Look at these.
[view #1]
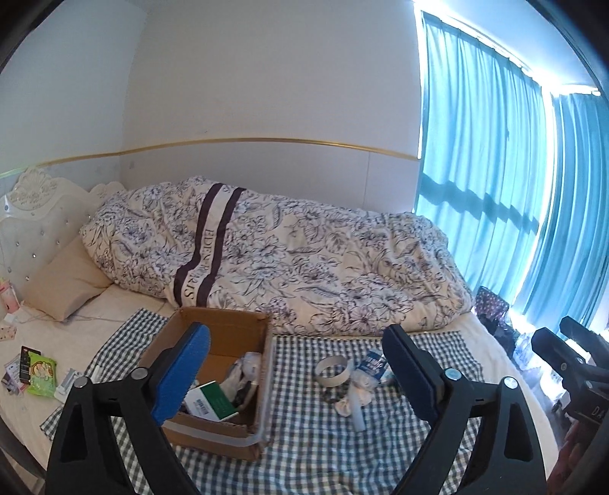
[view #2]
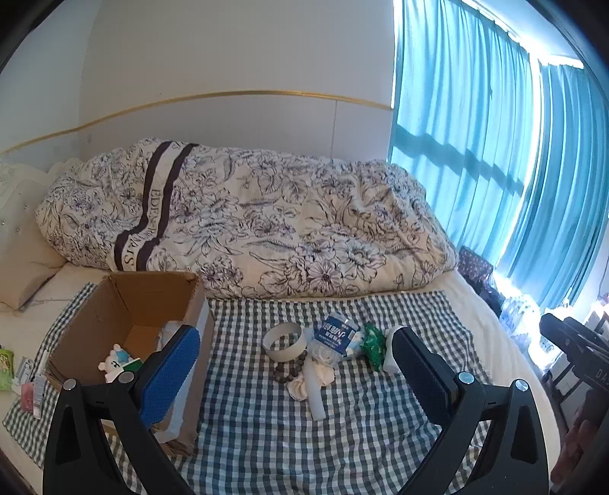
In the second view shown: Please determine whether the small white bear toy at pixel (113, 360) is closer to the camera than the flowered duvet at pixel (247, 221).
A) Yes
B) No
A) Yes
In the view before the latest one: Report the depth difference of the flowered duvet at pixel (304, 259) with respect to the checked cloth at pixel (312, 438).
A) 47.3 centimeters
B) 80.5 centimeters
A) 47.3 centimeters
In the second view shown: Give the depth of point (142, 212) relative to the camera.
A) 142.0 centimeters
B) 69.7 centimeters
B) 69.7 centimeters
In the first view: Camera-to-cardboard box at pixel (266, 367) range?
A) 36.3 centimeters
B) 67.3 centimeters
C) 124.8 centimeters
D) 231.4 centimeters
A) 36.3 centimeters
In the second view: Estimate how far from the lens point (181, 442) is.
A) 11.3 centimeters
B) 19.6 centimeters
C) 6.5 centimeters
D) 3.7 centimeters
B) 19.6 centimeters
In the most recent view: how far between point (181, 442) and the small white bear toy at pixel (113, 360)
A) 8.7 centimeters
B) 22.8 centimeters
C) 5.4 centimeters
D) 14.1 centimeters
B) 22.8 centimeters
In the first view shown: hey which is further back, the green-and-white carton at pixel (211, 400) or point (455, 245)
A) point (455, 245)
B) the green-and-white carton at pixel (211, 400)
A) point (455, 245)
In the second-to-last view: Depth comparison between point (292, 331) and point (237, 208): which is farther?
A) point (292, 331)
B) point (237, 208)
B) point (237, 208)
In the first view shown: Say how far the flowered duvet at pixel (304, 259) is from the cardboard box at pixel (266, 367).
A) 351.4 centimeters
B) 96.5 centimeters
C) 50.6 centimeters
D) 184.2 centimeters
C) 50.6 centimeters
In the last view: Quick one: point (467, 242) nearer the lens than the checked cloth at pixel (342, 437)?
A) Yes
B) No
B) No
